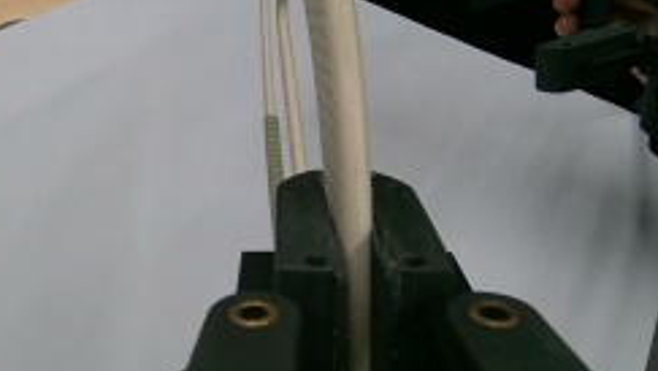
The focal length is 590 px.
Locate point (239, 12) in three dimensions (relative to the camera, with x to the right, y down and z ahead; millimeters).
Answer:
(-81, -156, 524)

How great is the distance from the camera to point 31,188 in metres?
0.34

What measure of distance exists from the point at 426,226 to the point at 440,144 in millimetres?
355

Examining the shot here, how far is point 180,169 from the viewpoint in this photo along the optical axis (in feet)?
1.22

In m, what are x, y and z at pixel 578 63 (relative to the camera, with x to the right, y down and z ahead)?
(0.105, -0.052, 0.258)

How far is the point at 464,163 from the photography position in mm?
428

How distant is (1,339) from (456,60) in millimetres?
416

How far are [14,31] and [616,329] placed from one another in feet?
1.54

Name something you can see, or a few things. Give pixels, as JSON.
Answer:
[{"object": "hanger", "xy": [342, 66]}]

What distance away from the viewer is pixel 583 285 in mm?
365

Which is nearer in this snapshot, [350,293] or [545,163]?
[350,293]

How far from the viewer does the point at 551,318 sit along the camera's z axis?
1.128 ft

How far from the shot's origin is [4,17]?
48.8 cm

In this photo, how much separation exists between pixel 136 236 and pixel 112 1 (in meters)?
0.27

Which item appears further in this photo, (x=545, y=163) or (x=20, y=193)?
(x=545, y=163)

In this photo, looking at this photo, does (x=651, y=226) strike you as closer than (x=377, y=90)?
Yes

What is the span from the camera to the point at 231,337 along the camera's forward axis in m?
0.07

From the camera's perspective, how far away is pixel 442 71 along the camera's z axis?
0.51 m
